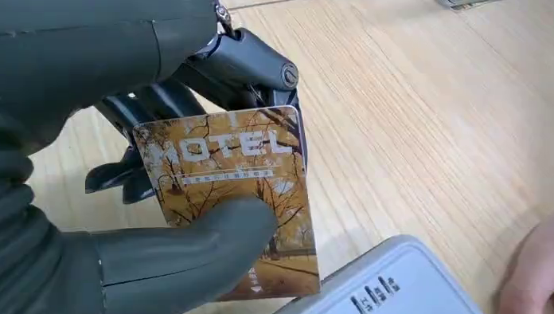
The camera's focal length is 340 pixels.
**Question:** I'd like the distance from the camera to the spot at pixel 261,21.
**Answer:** Its depth is about 27.4 cm.

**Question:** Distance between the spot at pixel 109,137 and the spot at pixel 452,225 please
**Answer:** Just about 20.5 cm.

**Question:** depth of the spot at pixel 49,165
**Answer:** Estimated at 17.7 cm.

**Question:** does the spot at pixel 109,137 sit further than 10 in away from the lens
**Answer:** No

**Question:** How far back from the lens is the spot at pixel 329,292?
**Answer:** Estimated at 13.2 cm.

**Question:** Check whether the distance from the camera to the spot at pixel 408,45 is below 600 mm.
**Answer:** Yes

